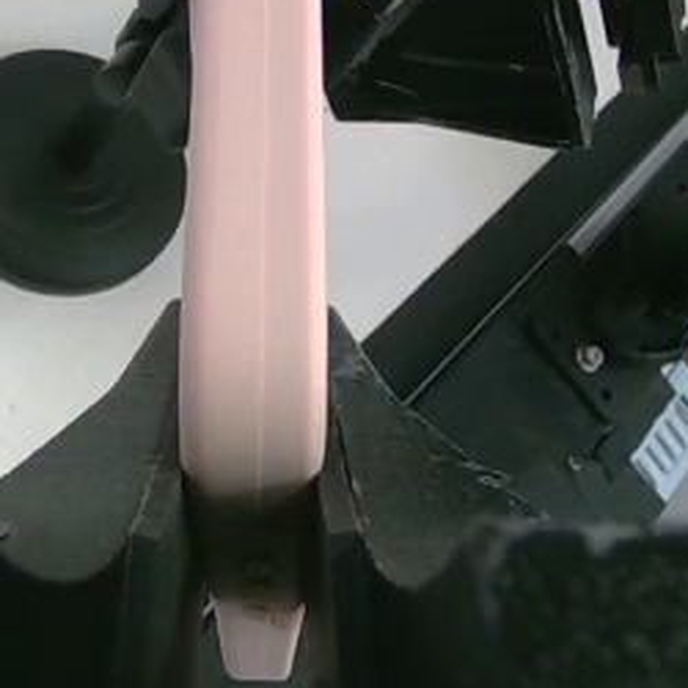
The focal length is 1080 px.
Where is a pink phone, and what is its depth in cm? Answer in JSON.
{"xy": [254, 205], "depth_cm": 9.5}
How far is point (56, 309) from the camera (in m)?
0.457
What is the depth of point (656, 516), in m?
0.543
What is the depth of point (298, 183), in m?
0.096
